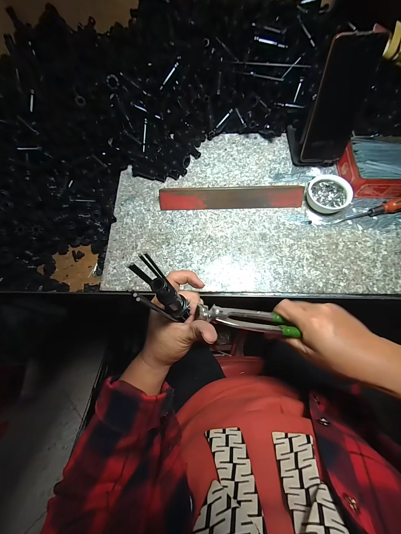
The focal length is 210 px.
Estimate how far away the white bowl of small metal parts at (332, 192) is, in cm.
38.5
